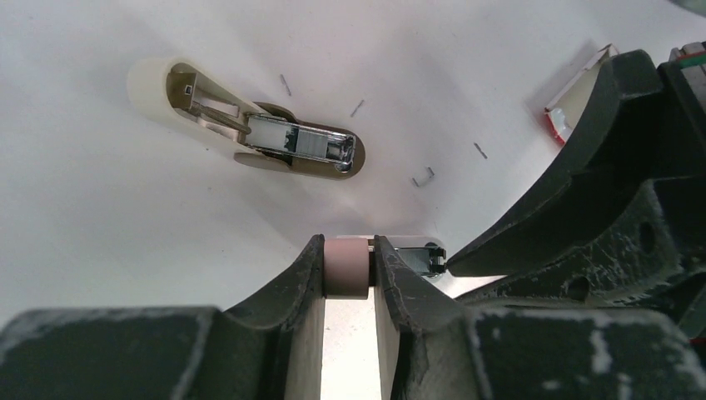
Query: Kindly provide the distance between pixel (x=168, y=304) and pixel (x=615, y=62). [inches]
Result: 7.9 inches
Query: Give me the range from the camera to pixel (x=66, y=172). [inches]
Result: 6.5 inches
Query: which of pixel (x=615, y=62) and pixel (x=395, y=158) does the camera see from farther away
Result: pixel (x=395, y=158)
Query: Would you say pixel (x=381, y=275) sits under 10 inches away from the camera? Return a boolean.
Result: true
